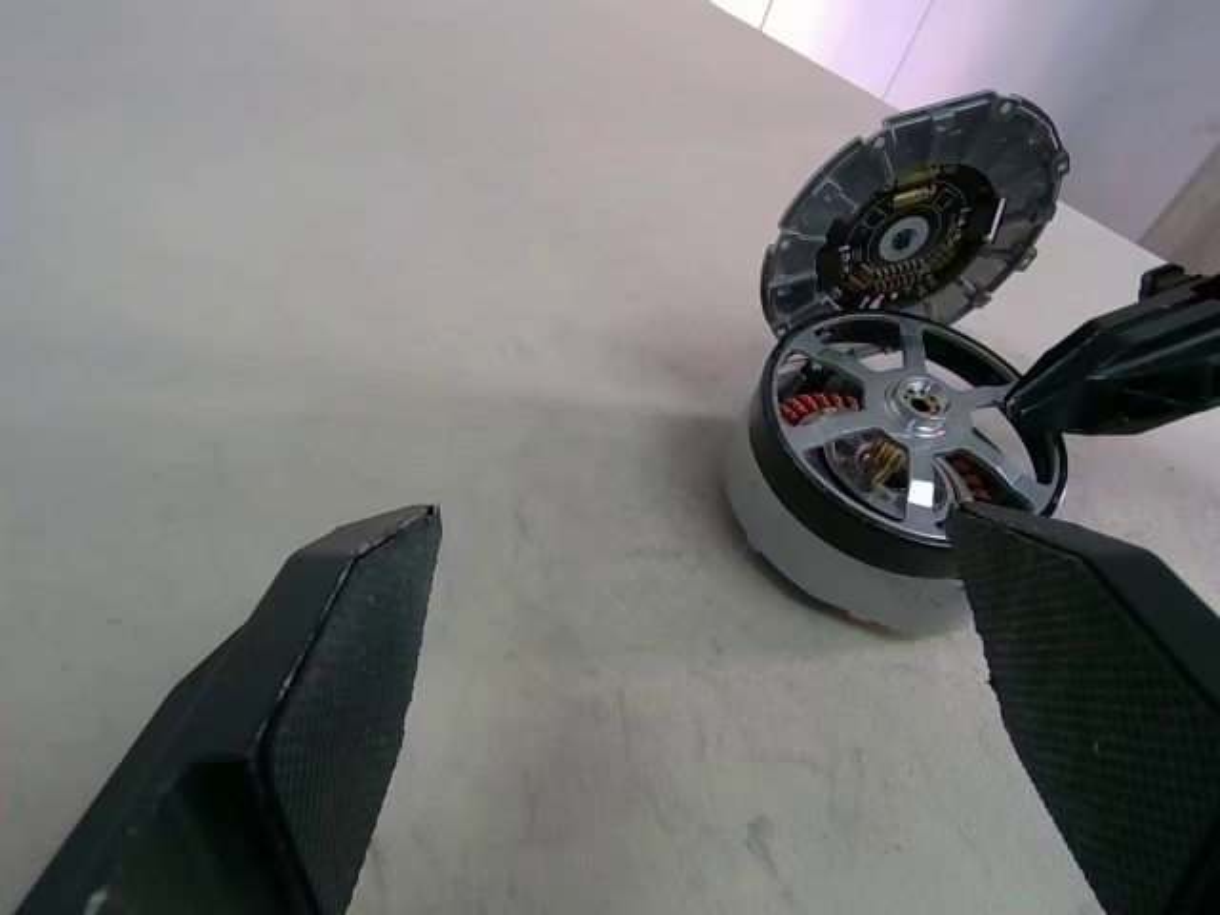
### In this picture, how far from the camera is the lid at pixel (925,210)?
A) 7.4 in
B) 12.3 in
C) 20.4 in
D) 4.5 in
A)

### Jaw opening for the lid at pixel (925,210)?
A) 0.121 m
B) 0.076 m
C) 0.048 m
B)

